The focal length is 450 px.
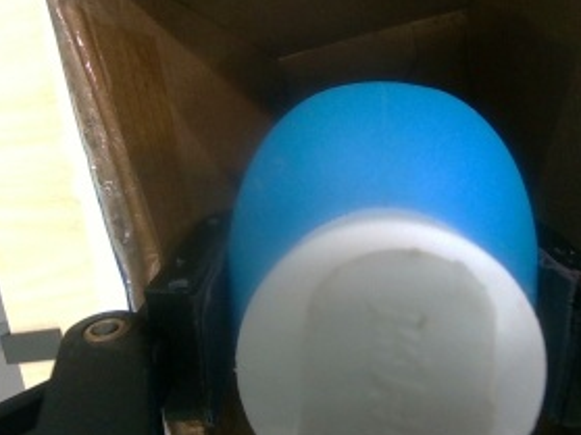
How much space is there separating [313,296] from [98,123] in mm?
50

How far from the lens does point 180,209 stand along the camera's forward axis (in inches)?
3.38

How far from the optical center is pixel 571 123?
9.0 cm

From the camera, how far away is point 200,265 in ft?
0.255

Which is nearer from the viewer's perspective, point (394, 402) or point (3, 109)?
point (394, 402)

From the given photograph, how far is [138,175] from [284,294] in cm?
3.1

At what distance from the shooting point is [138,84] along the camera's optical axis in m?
0.086

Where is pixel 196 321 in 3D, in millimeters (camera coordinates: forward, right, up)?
(71, -14, -16)

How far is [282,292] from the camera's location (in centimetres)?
6.1

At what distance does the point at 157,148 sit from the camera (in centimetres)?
8.0

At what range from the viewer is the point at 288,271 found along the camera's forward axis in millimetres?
61

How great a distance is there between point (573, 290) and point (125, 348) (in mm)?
70

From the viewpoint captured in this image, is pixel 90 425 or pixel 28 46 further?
pixel 28 46

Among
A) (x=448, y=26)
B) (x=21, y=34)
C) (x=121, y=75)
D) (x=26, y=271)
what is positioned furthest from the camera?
(x=26, y=271)

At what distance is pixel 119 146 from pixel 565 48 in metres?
0.093

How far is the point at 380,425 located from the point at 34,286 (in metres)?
0.310

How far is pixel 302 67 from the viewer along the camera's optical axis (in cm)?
24.0

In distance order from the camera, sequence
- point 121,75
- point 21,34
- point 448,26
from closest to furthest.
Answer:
point 121,75
point 448,26
point 21,34

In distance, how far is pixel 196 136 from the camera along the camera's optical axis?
0.319 feet

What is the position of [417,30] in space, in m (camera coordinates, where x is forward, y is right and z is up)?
(0.225, 0.065, 0.096)

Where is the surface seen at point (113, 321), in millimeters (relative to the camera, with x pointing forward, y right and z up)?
(73, -28, -16)

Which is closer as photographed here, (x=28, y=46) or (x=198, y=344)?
(x=198, y=344)

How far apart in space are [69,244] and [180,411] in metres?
0.255
